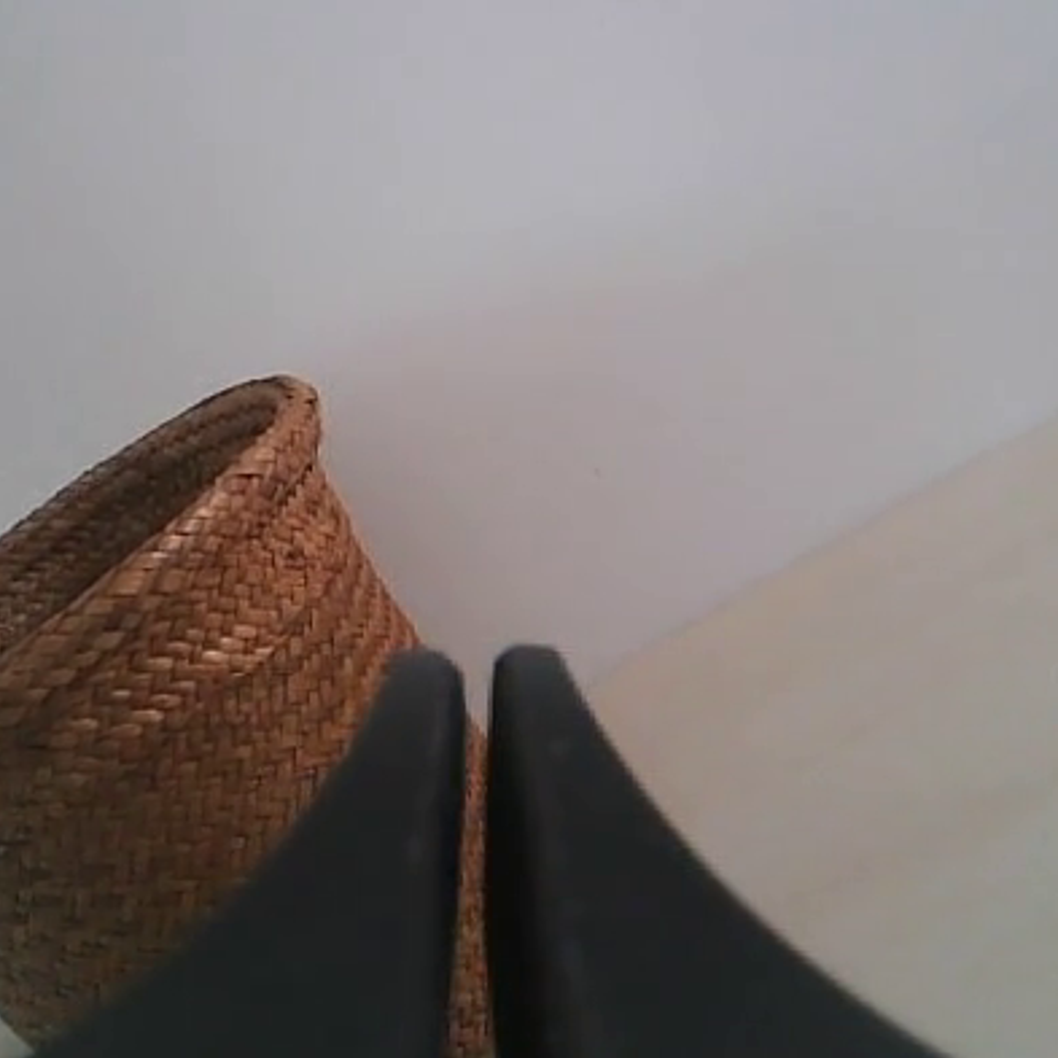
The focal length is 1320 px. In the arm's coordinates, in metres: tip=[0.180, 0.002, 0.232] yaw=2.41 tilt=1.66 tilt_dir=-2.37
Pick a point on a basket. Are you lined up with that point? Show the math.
Basket: pixel (47, 768)
Going straight down, the gripper lands: below the image
Gap right in the image ~ -0.196 m
Gap up in the image ~ 0.273 m
Image right, in the arm's axes = (cos(yaw), sin(yaw)) = (cos(2.41), sin(2.41)) = (-0.744, 0.668)
Image up, in the arm's axes = (-sin(yaw), cos(yaw)) = (-0.668, -0.744)
Move = gap right * image right + gap up * image up = -0.196 * (-0.744, 0.668) + 0.273 * (-0.668, -0.744) = (-0.037, -0.334) m
Goal = tip + move = (0.180, 0.002) + (-0.037, -0.334) = (0.143, -0.332) m
Length of the move = sqrt((-0.037)**2 + (-0.334)**2) = 0.336 m
Lined up (within 0.02 m)? 0.336 >= 0.02, so no
